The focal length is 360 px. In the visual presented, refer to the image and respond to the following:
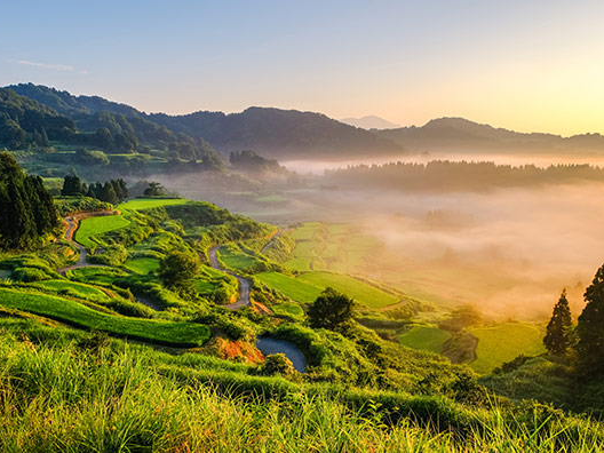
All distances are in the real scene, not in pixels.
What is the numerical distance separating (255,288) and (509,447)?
67.5 metres

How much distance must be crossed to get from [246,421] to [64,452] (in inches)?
80.0

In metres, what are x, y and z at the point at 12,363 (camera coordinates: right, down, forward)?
(-4.68, 2.21, 5.73)

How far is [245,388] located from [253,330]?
15045mm

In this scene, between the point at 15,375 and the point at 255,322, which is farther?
the point at 255,322

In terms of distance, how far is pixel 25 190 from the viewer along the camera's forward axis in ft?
174

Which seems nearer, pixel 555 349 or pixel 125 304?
pixel 125 304

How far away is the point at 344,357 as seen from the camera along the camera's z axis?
25.5m

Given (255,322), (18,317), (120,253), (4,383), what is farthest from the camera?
(120,253)

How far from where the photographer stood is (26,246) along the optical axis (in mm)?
49246

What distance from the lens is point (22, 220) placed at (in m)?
47.9

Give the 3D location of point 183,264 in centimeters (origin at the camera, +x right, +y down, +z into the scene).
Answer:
(-1507, 489, 4555)

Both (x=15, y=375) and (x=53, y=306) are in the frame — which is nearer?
(x=15, y=375)

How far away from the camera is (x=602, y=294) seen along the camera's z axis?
36061mm

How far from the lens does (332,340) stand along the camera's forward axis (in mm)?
29330

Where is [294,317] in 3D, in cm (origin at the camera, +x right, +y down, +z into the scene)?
(-126, 1476, 5845)

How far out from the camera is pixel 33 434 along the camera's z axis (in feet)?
13.4

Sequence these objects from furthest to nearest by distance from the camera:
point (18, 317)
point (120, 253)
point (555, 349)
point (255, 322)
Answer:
point (120, 253) → point (555, 349) → point (255, 322) → point (18, 317)

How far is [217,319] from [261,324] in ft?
33.3

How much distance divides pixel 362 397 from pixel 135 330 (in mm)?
15095

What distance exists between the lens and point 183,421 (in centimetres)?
442

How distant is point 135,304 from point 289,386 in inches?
813

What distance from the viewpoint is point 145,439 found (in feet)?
13.9
